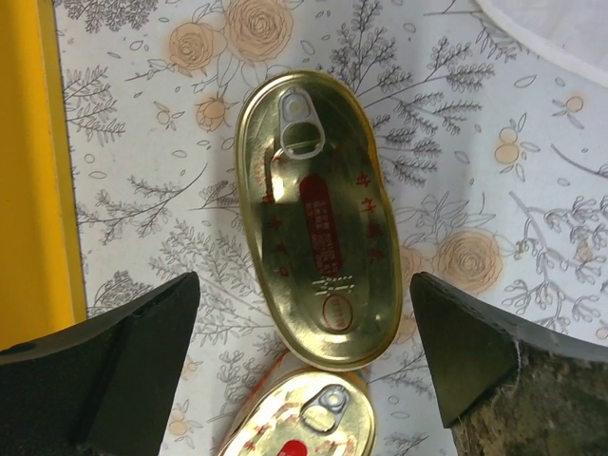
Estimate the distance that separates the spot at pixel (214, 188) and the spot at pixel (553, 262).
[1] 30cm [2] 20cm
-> 2
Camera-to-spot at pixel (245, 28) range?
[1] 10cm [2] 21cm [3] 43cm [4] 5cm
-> 2
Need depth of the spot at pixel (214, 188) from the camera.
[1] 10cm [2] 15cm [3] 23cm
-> 3
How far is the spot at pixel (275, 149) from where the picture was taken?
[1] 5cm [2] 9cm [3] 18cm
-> 3
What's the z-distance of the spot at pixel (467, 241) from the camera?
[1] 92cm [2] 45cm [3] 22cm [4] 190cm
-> 3
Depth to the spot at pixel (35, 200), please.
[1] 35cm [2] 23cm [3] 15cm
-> 2
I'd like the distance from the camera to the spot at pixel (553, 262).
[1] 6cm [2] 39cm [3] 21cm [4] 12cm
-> 3
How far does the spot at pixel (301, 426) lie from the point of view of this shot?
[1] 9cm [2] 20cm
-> 2
